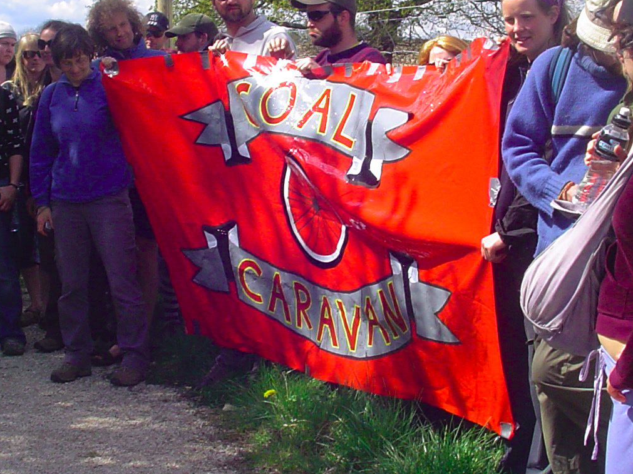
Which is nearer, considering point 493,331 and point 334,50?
point 493,331

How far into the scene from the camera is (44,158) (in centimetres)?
597

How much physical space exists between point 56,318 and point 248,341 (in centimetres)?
181

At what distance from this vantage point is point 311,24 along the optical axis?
5.27m

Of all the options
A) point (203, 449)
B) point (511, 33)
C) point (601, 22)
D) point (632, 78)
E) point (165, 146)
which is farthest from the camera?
point (165, 146)

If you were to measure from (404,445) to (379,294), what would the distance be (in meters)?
0.72

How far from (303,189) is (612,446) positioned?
2811 mm

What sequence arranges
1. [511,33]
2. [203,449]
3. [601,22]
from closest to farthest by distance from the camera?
[601,22] → [511,33] → [203,449]

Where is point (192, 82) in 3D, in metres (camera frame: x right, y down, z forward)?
(-0.71, -0.88, 5.65)

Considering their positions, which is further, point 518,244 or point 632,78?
point 518,244

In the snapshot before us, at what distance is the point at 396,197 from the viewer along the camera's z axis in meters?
4.51

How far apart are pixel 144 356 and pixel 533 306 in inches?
144

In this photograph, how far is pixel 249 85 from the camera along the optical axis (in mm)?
5337

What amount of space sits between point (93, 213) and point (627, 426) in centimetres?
409

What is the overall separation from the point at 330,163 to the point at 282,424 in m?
1.27

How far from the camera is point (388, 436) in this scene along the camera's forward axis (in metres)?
4.45

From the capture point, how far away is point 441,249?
4330 mm

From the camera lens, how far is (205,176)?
18.5 feet

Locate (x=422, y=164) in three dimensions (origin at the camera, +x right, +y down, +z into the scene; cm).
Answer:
(47, -32, 441)

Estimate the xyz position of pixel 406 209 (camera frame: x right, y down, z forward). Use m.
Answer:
(0.40, -0.12, 4.47)

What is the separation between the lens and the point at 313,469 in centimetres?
447

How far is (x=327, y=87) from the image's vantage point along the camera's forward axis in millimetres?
4880

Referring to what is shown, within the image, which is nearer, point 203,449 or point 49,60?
point 203,449
